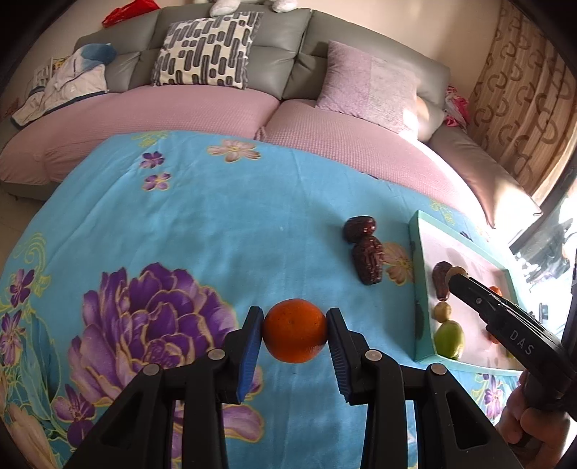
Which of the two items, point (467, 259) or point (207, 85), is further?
point (207, 85)

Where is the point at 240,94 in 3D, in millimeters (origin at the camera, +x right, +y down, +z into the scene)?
(-158, -466, 620)

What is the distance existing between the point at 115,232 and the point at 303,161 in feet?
0.993

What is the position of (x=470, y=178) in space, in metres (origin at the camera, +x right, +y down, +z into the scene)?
(0.676, -0.230, 0.609)

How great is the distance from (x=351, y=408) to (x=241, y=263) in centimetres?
16.7

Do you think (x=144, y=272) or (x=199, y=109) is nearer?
(x=144, y=272)

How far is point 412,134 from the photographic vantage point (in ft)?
2.261

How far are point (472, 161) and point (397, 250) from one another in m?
0.753

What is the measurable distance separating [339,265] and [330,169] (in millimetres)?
198

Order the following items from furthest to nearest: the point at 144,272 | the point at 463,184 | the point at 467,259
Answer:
the point at 463,184 > the point at 467,259 > the point at 144,272

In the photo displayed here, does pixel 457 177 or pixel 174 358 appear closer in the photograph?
pixel 174 358

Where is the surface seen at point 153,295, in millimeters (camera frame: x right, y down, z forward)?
(-118, 50, 163)

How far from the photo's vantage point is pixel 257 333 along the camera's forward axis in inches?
3.80

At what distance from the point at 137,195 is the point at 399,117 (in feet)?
2.690

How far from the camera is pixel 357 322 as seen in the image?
19.5cm

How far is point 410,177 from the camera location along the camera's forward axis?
47.1cm

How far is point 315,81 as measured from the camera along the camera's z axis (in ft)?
2.471

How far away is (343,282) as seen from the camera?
0.224m

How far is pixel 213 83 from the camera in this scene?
2.075 ft

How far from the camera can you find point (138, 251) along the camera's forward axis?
0.187 m

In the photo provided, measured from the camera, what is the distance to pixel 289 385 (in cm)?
14.4

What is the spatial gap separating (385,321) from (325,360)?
8.2 centimetres

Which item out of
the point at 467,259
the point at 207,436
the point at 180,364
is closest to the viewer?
the point at 207,436
